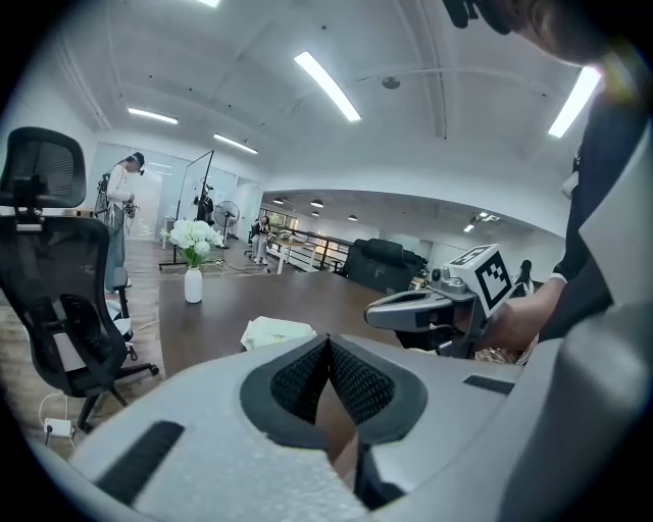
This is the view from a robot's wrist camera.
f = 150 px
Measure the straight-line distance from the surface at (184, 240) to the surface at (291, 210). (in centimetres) 516 centimetres
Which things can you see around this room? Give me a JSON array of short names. ["office chair", "table", "vase", "white flowers", "folded cloth or tissue", "fan", "ceiling lights", "railing", "handheld device with a square marker", "people"]
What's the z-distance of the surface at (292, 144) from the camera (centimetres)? 405 centimetres
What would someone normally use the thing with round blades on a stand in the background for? It is normally used to blow air around and keep people cool.
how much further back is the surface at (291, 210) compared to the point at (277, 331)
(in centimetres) 482 centimetres
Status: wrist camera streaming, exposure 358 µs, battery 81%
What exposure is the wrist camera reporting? The wrist camera is reporting an exposure of 358 µs.
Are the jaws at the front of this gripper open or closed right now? The jaws look closed, with their tips meeting.
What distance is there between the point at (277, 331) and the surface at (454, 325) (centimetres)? 37 centimetres
